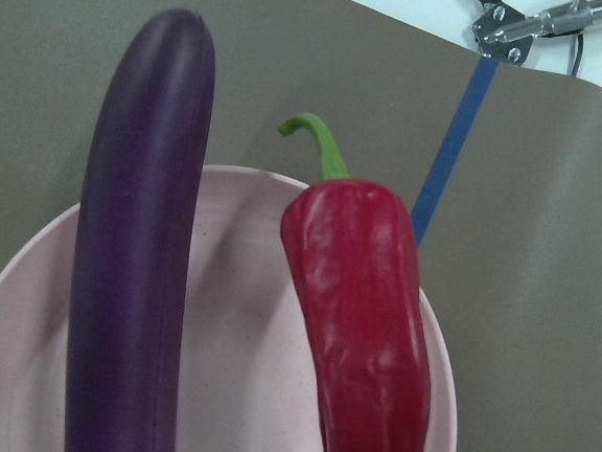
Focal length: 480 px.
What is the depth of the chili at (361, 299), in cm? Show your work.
Physical size ≈ 2.9 cm
Edges: (301, 307), (418, 293)
Size in pixels = sqrt((418 - 301)^2 + (307 - 293)^2) = 118 px
Depth = focal length * physical size / size in pixels = 480 * 2.9 / 118 = 11.8 cm
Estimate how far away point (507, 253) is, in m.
0.231
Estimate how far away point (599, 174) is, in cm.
24.0
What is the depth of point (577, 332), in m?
0.222
